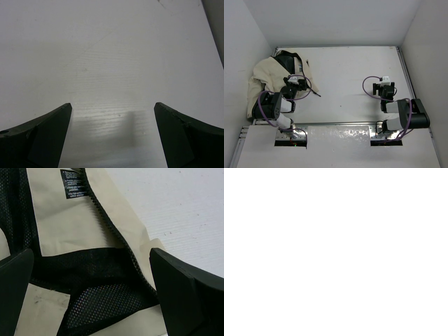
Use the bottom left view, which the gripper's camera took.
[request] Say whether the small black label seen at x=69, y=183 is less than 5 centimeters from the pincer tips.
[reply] No
